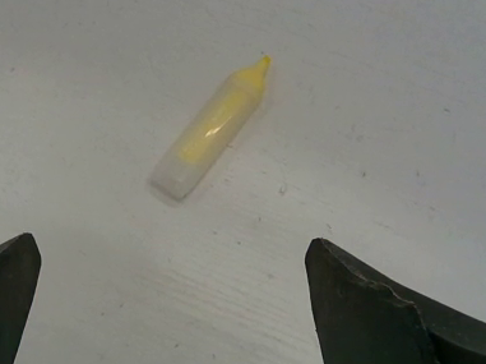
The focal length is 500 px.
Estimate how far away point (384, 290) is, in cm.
10.1
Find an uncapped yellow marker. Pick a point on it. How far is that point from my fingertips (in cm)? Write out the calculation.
Where the fingertips would meet: pixel (170, 251), depth ≈ 14.9 cm
Uncapped yellow marker: pixel (211, 130), depth ≈ 27.7 cm
Forward = object depth - fingertip depth = 27.7 - 14.9 = 12.8 cm
Right of the fingertips ≈ 1.7 cm
Down from the fingertips ≈ -5.2 cm
Total distance = sqrt(forward^2 + right^2 + down^2) = sqrt(12.8^2 + 1.7^2 + (-5.2)^2) = 13.9 cm
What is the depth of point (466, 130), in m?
0.29
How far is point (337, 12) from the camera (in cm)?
32.1
